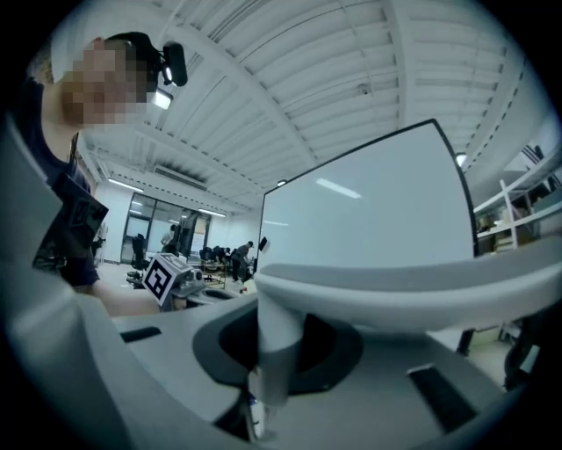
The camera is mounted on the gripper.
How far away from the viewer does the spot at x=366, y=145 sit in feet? roughly 1.6 feet
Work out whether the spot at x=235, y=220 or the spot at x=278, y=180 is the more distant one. the spot at x=235, y=220
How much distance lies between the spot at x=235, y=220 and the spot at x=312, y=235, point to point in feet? roughly 14.7 feet
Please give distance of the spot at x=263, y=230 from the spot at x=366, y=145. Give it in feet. roughly 2.9 feet
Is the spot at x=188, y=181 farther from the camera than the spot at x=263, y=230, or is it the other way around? the spot at x=188, y=181
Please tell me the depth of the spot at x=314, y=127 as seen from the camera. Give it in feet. roughly 5.4 feet
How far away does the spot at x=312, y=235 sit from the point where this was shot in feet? roughly 2.2 feet
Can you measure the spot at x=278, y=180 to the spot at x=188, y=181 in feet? roughly 7.4 feet
